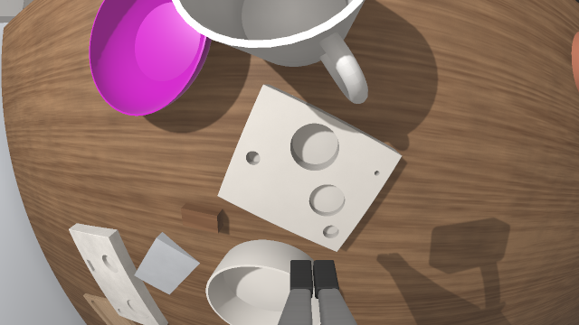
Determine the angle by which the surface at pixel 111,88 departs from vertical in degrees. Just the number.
21
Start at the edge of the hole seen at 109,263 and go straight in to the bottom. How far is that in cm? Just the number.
0.7
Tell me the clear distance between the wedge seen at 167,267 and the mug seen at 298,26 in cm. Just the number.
22.4
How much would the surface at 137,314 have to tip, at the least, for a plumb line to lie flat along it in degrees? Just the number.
86
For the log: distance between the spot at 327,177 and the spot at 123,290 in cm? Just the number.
36.6
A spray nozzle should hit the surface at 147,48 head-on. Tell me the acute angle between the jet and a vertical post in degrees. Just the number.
0
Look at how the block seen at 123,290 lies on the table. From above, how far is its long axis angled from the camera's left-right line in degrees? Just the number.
84
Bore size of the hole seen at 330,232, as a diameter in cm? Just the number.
1.4
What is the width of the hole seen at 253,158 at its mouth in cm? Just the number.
1.2
